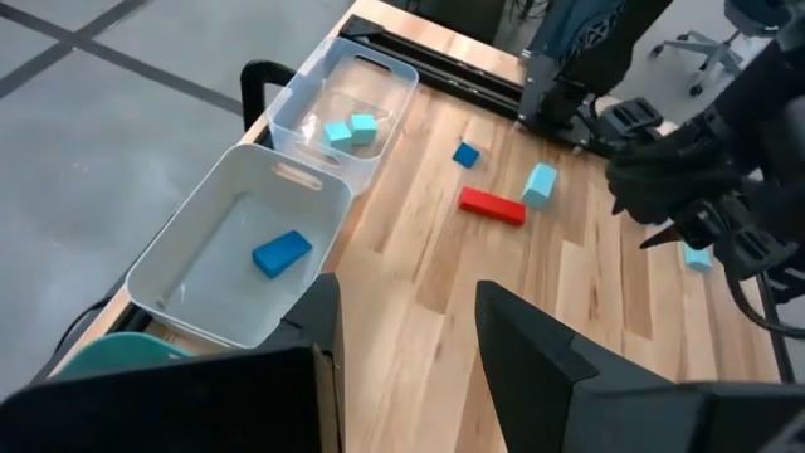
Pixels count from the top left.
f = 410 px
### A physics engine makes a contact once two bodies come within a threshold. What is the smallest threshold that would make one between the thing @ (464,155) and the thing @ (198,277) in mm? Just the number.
207

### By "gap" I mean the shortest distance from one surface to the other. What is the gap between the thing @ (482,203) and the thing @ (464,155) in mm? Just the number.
50

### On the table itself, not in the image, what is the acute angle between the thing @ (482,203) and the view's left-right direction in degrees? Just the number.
12

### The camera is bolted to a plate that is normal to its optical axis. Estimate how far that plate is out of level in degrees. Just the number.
35

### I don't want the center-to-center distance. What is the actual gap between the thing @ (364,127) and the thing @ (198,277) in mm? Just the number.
100

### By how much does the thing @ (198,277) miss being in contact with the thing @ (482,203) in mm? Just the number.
160

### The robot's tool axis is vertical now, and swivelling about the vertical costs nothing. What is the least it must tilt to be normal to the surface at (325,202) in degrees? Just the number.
78

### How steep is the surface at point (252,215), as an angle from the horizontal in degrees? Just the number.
2

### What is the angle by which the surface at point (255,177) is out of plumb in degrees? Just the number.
8

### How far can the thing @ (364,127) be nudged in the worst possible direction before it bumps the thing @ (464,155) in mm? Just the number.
118

